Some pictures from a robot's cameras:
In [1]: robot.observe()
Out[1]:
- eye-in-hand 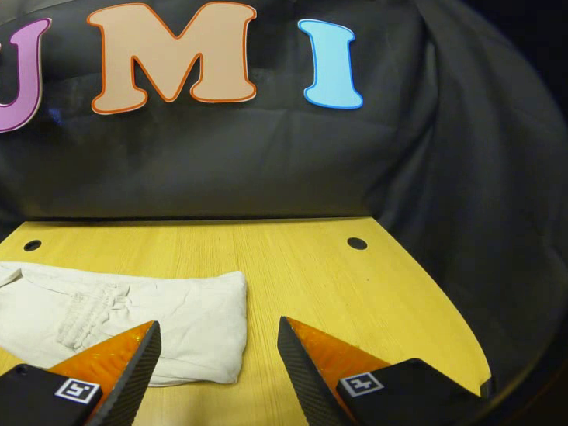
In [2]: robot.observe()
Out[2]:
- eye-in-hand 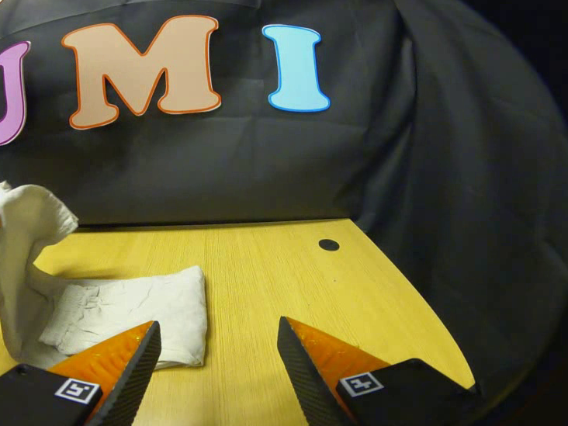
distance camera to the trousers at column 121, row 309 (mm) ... 355
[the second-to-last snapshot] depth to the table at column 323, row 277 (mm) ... 564
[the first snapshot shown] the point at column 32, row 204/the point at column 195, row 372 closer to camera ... point at column 195, row 372
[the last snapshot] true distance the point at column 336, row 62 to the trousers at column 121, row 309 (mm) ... 917
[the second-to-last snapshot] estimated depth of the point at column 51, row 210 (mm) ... 492
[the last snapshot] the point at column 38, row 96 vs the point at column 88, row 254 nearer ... point at column 38, row 96
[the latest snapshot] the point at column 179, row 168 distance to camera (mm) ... 594
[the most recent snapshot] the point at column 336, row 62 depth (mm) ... 633
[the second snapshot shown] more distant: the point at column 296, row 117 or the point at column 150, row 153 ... point at column 296, row 117
